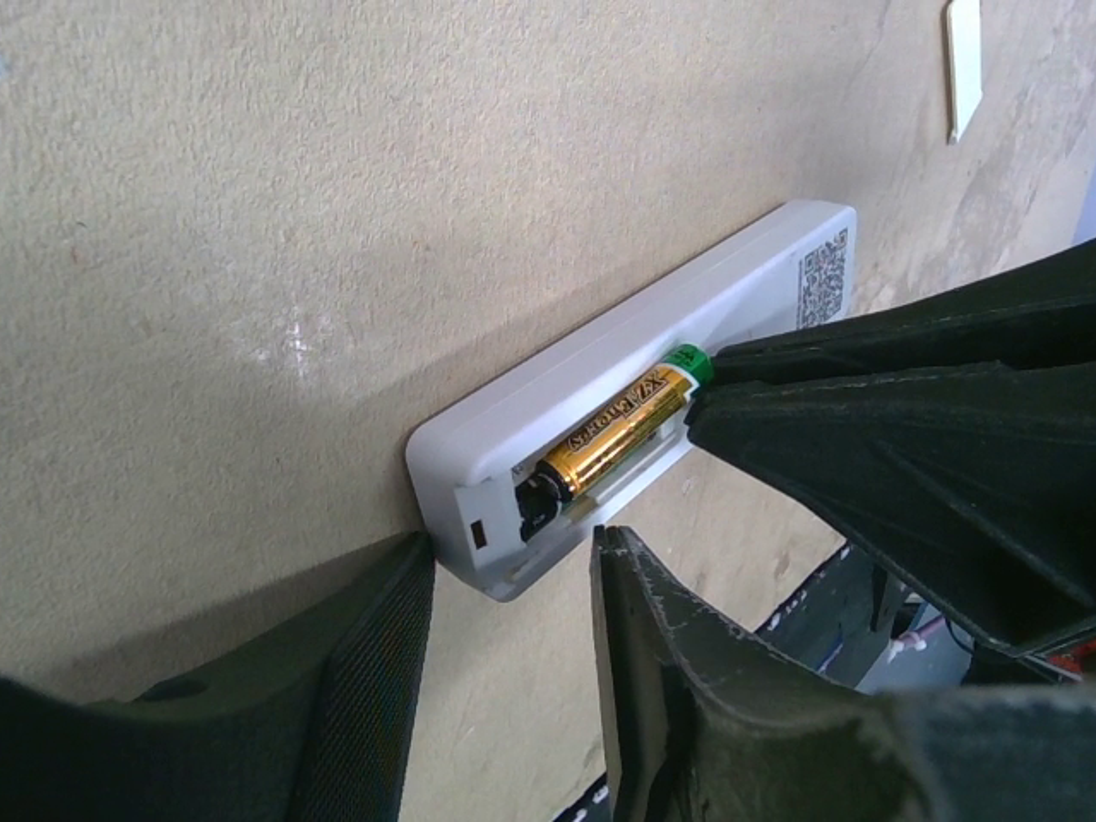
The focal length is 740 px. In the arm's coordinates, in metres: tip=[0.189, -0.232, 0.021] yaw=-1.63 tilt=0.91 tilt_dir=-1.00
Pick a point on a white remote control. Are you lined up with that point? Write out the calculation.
White remote control: pixel (716, 291)
Going straight down, the gripper lands at: (521, 538)
Gap right in the image ≈ 0.058 m
Gap up in the image ≈ 0.042 m
Image right, in the arm's axes = (cos(yaw), sin(yaw)) = (cos(-1.63), sin(-1.63)) = (-0.059, -0.998)
Image up, in the arm's axes = (-sin(yaw), cos(yaw)) = (0.998, -0.059)
Move = gap right · image right + gap up · image up = 0.058 · (-0.059, -0.998) + 0.042 · (0.998, -0.059) = (0.038, -0.060) m
Goal = tip + move = (0.189, -0.232) + (0.038, -0.060) = (0.227, -0.292) m
Length of the move = √(0.038² + (-0.060)²) = 0.071 m
Lined up (within 0.02 m)? 0.071 ≥ 0.02, so no
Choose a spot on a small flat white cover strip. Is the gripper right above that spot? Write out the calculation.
Small flat white cover strip: pixel (961, 65)
Going straight down, the gripper lands at: (521, 538)
Gap right in the image ≈ 0.244 m
Gap up in the image ≈ 0.106 m
Image right, in the arm's axes = (cos(yaw), sin(yaw)) = (cos(-1.63), sin(-1.63)) = (-0.059, -0.998)
Image up, in the arm's axes = (-sin(yaw), cos(yaw)) = (0.998, -0.059)
Move = gap right · image right + gap up · image up = 0.244 · (-0.059, -0.998) + 0.106 · (0.998, -0.059) = (0.091, -0.250) m
Goal = tip + move = (0.189, -0.232) + (0.091, -0.250) = (0.280, -0.482) m
Length of the move = √(0.091² + (-0.250)²) = 0.266 m
Lined up (within 0.02 m)? 0.266 ≥ 0.02, so no
